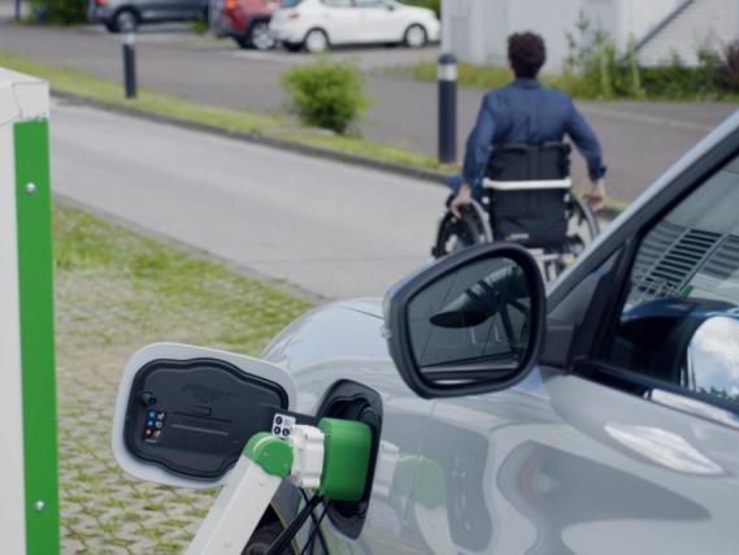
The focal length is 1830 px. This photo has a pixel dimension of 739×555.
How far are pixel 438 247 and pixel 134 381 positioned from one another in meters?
7.28

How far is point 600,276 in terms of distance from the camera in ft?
8.93

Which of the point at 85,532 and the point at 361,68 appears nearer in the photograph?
the point at 85,532

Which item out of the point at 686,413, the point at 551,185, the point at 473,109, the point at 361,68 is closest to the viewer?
the point at 686,413

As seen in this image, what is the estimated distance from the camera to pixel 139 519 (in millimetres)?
6258

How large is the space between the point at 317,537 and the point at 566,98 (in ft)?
22.6

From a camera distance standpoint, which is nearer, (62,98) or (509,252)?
(509,252)

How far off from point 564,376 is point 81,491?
4212 millimetres

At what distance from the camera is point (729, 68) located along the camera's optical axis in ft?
86.8

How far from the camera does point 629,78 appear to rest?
89.3 feet

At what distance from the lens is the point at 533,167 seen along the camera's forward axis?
391 inches

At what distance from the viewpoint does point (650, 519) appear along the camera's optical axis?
2321 mm

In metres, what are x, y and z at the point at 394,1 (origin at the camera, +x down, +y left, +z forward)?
(-6.28, -0.56, 41.65)

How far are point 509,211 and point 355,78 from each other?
41.3 feet

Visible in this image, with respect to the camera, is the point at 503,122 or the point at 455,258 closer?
the point at 455,258

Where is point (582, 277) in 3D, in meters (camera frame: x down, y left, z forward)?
(0.00, -0.32, 2.77)

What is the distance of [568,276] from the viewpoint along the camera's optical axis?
9.27 ft

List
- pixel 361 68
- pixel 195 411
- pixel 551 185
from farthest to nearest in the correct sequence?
pixel 361 68 > pixel 551 185 > pixel 195 411

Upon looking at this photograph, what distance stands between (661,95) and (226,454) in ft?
79.3

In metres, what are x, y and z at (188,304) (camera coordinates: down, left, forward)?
(0.16, 1.04, 10.52)

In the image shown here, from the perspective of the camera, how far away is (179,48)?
135 ft

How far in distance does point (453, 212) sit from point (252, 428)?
6934mm

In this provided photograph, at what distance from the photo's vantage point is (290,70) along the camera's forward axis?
2322 cm
